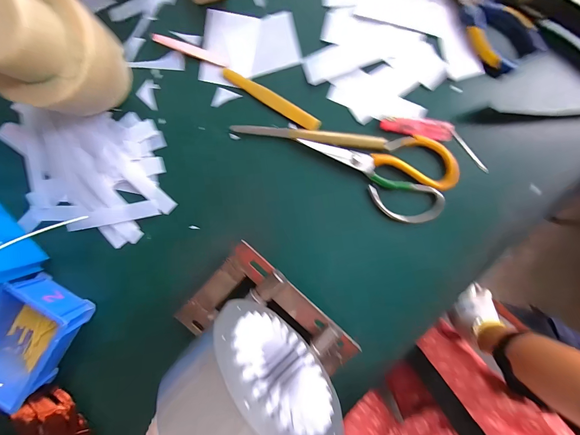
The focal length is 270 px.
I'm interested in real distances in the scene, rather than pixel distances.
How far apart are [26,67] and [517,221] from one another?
1.757 feet

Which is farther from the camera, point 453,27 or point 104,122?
point 104,122

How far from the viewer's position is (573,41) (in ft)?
1.010

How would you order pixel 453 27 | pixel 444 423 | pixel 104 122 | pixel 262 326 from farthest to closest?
pixel 444 423 > pixel 104 122 > pixel 453 27 > pixel 262 326

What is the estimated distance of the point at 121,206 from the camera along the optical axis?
0.350 meters

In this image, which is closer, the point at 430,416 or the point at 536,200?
the point at 536,200

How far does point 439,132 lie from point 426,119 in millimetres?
22

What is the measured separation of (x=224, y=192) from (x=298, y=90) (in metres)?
0.155

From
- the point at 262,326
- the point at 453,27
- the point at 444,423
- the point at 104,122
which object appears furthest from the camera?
the point at 444,423

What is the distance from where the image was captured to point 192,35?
0.328m

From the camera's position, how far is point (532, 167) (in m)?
0.330

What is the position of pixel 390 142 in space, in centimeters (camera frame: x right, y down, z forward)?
(12.0, -9.1, 32.8)

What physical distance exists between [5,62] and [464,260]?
0.529 metres

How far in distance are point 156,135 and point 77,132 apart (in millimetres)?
102

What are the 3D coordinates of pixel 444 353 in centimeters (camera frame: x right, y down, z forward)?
(27.3, 24.1, 48.4)

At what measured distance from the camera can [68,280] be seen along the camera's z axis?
378 millimetres

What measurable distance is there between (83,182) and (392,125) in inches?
15.53

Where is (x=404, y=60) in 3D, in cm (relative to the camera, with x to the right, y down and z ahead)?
(13.4, -18.4, 32.1)

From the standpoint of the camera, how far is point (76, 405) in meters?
0.392

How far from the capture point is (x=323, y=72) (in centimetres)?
32.5

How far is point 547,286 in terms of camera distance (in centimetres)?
129.6

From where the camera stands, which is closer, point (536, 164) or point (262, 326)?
point (262, 326)

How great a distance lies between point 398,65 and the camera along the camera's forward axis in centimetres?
32.2
